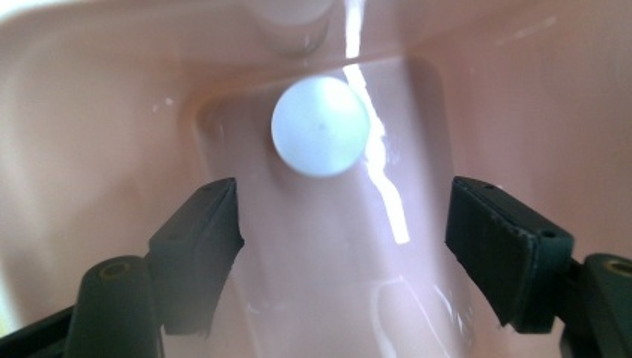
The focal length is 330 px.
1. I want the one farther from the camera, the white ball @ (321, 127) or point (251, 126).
That's point (251, 126).
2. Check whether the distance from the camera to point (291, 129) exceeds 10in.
No
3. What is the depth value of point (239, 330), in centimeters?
Point (239, 330) sits about 20.5cm away.
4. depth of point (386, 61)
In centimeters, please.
I'd say 18.1cm.
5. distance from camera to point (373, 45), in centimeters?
The depth is 18.0cm.
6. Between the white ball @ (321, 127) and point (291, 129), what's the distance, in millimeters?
They're about 12mm apart.
